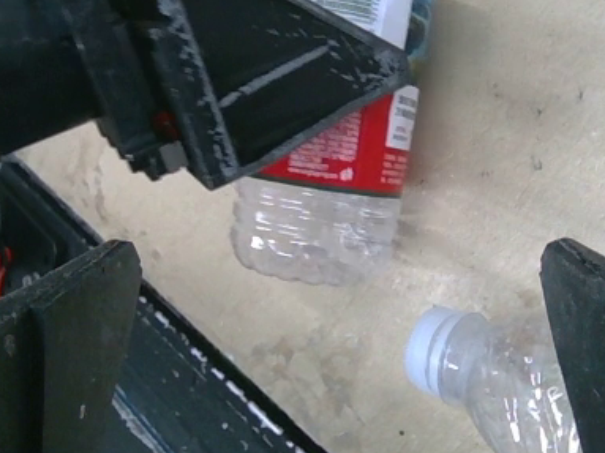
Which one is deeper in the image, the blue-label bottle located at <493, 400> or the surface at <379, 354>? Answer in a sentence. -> I'd go with the surface at <379, 354>.
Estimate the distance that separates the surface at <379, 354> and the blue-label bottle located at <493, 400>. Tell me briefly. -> About 9.5 cm, straight-line.
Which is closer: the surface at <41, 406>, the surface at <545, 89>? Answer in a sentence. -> That's the surface at <41, 406>.
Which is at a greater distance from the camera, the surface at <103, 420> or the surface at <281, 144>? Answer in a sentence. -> The surface at <281, 144> is more distant.
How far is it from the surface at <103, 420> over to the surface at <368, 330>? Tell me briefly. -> Somewhere around 18.3 cm.
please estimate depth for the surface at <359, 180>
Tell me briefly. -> About 23.6 cm from the camera.
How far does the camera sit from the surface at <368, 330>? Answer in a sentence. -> I'd estimate 30.6 cm.
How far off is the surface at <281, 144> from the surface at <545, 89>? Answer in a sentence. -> My estimate is 10.7 cm.
